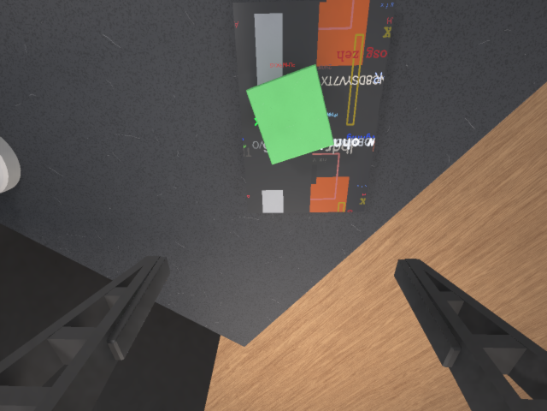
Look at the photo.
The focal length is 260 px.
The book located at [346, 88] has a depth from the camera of 25.7 centimeters.
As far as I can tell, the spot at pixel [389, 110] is 29.4 centimeters from the camera.
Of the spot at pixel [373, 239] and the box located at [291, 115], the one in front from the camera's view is the box located at [291, 115].
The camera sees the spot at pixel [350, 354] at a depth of 180.1 centimeters.
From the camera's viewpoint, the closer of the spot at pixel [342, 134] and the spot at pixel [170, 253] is the spot at pixel [342, 134].
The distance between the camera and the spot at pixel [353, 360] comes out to 183.4 centimeters.
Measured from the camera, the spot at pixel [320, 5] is 22.8 centimeters away.
